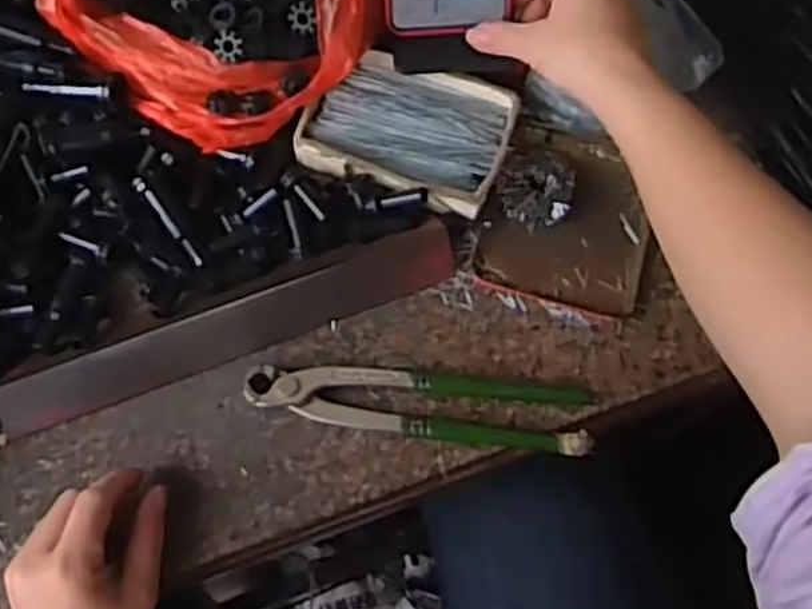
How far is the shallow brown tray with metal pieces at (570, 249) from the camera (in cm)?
54.7
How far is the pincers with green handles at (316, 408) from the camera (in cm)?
50.5
